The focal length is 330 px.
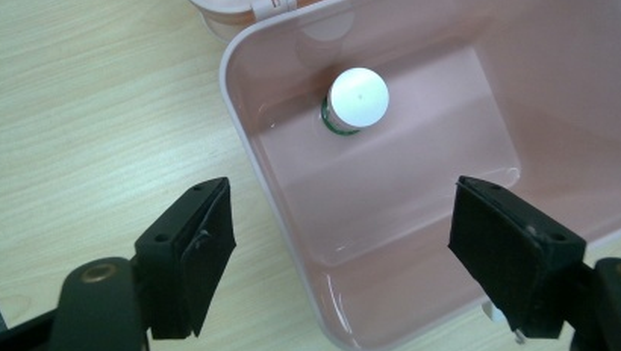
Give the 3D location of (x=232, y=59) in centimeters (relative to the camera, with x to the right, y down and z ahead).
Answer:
(-3.5, -5.2, 14.7)

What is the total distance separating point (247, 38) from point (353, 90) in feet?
0.31

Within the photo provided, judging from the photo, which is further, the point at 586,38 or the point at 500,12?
the point at 500,12

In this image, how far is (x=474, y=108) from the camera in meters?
0.29

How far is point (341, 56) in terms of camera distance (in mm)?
241

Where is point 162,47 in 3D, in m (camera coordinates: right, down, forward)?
(-0.118, -0.102, 0.261)

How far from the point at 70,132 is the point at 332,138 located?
20.6 centimetres

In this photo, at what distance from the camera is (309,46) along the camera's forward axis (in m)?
0.19

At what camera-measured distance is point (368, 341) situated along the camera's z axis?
0.15m

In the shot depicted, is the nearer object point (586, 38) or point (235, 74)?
point (235, 74)

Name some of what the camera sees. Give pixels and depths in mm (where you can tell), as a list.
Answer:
- pink box [293,223]
- white-capped bottle [358,99]: 222 mm

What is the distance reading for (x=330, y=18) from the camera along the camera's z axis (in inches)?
6.51

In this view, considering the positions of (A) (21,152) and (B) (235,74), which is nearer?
(B) (235,74)

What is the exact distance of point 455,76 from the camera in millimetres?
285

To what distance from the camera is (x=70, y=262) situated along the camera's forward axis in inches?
9.95

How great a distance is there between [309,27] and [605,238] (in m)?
0.18

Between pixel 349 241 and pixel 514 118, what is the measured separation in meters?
0.18

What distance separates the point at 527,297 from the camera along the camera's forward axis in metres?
0.07
